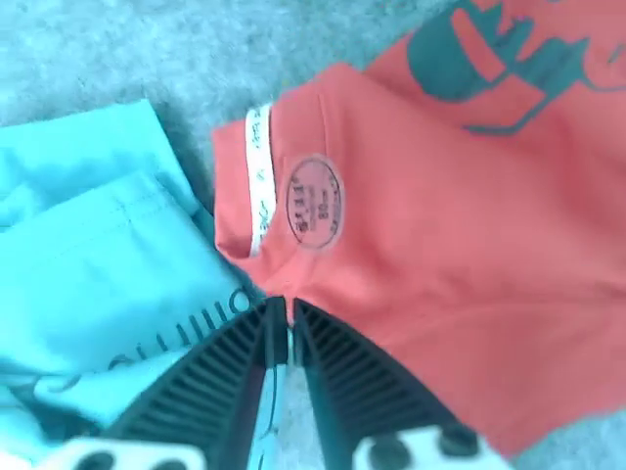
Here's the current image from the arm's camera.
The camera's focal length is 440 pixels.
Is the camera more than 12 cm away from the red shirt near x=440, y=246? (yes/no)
Yes
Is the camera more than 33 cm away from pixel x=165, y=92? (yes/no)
No
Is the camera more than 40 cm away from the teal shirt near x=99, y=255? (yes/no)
No
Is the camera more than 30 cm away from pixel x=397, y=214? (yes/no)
No
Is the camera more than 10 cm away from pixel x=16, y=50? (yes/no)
Yes
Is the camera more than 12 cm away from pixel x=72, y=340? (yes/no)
Yes
